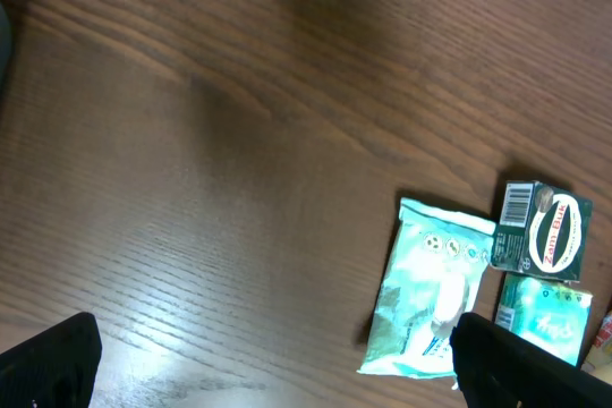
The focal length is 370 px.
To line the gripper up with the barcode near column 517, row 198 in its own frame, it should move 17.4 cm to the right and 3.8 cm down.
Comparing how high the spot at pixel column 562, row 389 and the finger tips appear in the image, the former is lower.
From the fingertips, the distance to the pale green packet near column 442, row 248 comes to 18.9 cm.
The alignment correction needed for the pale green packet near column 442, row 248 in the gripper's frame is 11.4 cm to the right and 6.2 cm down.
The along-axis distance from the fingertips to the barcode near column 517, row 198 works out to 16.5 cm.
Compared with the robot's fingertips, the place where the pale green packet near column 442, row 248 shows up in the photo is higher.
